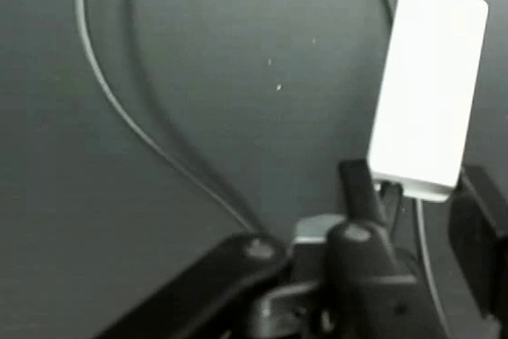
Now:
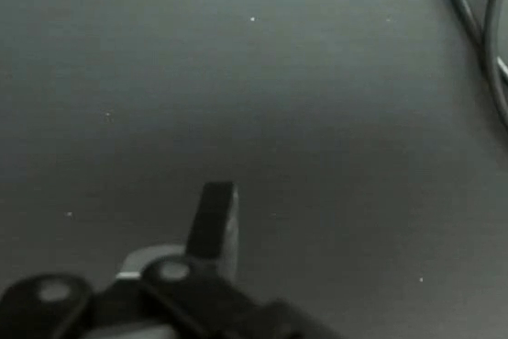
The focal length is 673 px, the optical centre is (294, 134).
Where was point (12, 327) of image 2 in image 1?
on the gripper
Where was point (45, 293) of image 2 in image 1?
on the gripper
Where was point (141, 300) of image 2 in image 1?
on the gripper
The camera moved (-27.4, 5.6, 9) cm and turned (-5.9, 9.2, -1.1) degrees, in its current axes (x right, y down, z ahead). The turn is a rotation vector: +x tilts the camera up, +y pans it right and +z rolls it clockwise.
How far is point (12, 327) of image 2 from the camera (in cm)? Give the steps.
In image 1: it moves with the camera, so can't triangulate
Depth ≈ 9.8 cm
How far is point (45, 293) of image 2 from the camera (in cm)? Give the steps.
In image 1: it moves with the camera, so can't triangulate
Depth ≈ 10.5 cm
